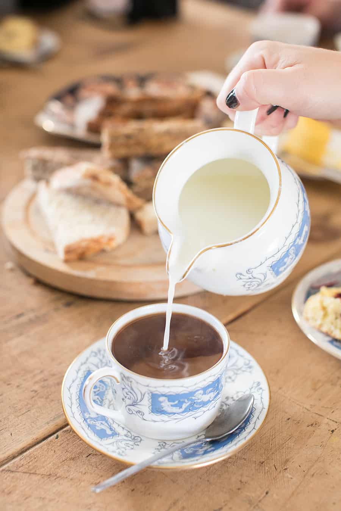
What is the distance between the camera and the surface at (x=262, y=193)? Report lengths in m.
0.609
how far away is the white teacup at (x=158, y=393) from the camera in this shot
Report lengths in m.
0.552
Distance of the saucer at (x=147, y=446) from the lens? Report lengths in m.
0.564
the depth at the metal spoon? Report lengths in m.
0.570
What's the camera depth reading for the white porcelain creamer pitcher? Report lengths in m.
0.571
